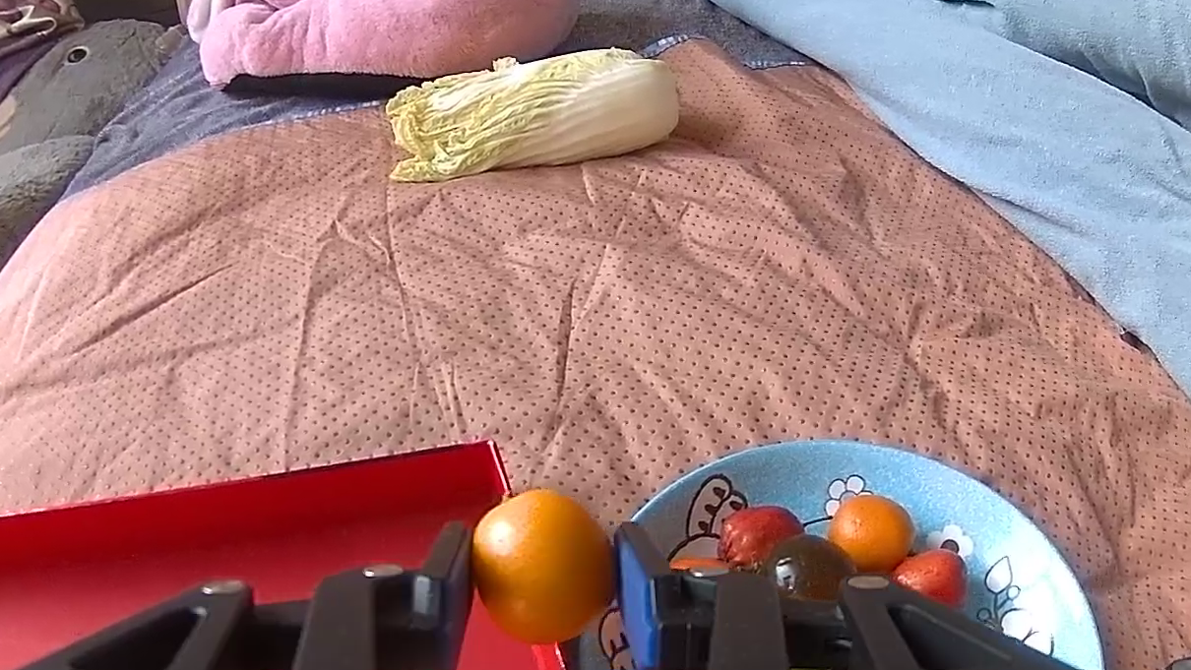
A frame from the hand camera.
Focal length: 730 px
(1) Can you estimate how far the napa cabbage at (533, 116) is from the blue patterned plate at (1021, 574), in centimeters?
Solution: 40.7cm.
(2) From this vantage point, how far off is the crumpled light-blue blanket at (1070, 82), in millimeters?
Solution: 398mm.
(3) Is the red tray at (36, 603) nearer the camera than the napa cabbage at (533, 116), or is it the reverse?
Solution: The red tray.
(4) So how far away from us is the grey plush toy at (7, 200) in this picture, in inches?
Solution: 28.5in.
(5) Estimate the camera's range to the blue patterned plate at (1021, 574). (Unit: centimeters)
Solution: 24.8cm.
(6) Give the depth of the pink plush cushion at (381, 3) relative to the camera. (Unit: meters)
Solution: 0.553m.
